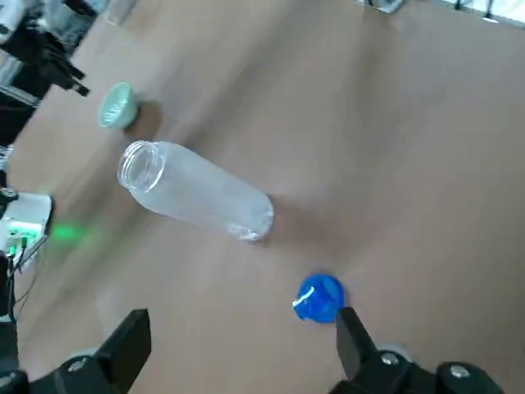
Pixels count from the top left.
Prompt: Determine the left-right offset of the bottle located at x=174, y=182 from the fingertips.
A: right by 9.4 centimetres
B: left by 9.4 centimetres
Response: B: left by 9.4 centimetres

Prompt: In the wrist cam view, is the bottle located at x=174, y=182 up or down from where the gripper points, and by how much?
A: up by 4.8 centimetres
B: down by 4.8 centimetres
Response: A: up by 4.8 centimetres

Prompt: Along the viewing direction, how far away is the bottle located at x=174, y=182?
A: 9.3 centimetres
B: 22.9 centimetres
C: 14.6 centimetres
D: 36.1 centimetres
Response: D: 36.1 centimetres

